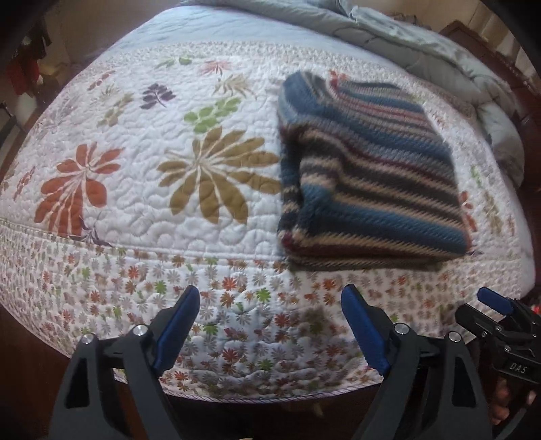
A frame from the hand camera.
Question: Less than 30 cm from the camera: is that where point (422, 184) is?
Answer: Yes.

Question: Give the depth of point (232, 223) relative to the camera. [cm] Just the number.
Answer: 19.9

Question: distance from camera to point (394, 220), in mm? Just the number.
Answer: 163

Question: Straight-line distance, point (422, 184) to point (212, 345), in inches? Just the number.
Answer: 10.0

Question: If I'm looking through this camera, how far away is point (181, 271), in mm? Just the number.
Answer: 175

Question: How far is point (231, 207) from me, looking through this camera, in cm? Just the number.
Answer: 20.4

